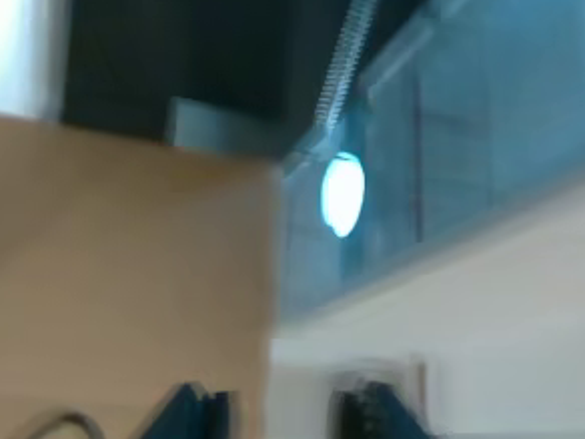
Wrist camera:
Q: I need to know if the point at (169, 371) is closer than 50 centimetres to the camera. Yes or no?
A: no
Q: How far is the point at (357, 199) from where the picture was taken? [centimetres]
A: 231.8 centimetres
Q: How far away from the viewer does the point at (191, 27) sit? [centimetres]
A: 100.5 centimetres
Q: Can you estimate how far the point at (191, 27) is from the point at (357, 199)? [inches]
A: 54.6 inches
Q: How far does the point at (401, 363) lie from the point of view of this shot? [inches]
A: 127.7 inches
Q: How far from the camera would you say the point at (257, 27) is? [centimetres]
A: 105.7 centimetres
